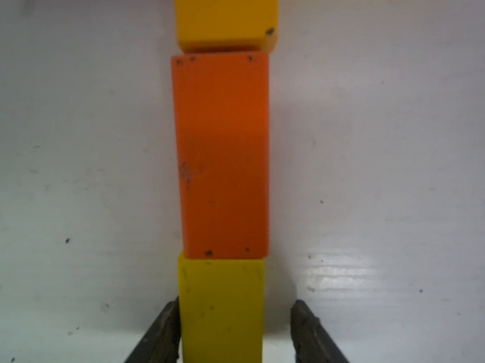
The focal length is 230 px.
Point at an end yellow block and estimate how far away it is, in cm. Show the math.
Pixel: (222, 321)
Edge pixels: (181, 322), (263, 322)
Size in pixels = 263 - 181 = 82 px
Physical size: about 3.0 cm
Depth = focal length * physical size / size in pixels = 230 * 3.0 / 82 = 8.4 cm
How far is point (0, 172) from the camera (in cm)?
9.1
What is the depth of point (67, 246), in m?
0.096
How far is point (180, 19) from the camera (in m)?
0.067
